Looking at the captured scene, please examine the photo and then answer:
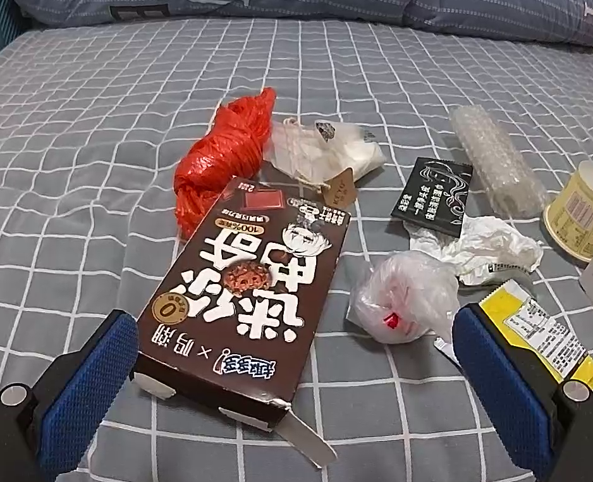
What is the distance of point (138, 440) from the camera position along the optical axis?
0.190 metres

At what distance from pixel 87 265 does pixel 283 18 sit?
689 millimetres

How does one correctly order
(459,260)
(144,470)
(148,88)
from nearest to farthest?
(144,470), (459,260), (148,88)

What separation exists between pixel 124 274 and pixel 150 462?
0.132 m

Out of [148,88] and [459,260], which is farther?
[148,88]

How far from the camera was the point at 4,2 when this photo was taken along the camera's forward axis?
0.656 metres

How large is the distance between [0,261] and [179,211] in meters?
0.177

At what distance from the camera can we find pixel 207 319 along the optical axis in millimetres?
199

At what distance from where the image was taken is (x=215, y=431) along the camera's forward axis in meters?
0.198

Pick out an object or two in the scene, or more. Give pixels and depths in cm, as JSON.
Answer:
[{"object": "grey checked bed", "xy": [14, 185], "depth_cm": 33.8}, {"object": "red plastic bag", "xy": [229, 157], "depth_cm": 29.9}, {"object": "yellow wrapper", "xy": [545, 340], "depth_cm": 21.9}, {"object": "black card", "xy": [434, 198], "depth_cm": 32.7}, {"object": "tied white bag", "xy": [403, 299], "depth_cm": 21.6}, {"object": "brown snack box", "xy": [244, 299], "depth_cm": 21.2}]

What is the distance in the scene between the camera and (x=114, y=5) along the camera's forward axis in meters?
0.708

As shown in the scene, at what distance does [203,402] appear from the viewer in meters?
0.188

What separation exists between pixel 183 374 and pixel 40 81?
2.100ft

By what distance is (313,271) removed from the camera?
23.2cm

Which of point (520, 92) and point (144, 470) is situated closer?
point (144, 470)

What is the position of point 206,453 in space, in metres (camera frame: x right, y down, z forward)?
(-0.049, 0.120, 0.190)

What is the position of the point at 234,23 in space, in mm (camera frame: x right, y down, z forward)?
(-130, -454, 717)

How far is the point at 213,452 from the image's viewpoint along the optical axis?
191 mm
